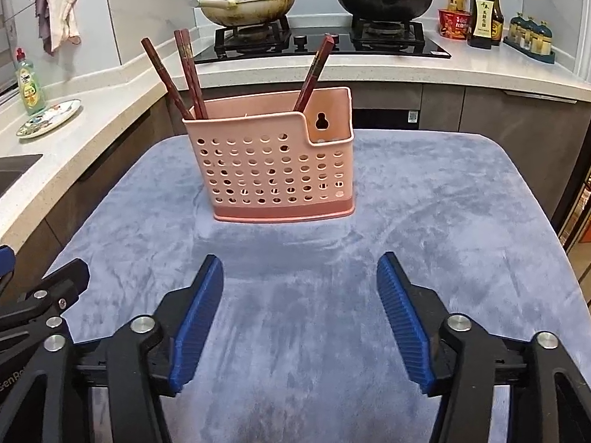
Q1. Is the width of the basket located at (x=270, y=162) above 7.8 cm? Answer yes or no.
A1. yes

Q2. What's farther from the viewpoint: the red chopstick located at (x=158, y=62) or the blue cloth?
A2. red chopstick

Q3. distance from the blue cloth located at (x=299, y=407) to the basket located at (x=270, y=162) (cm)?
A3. 25.1

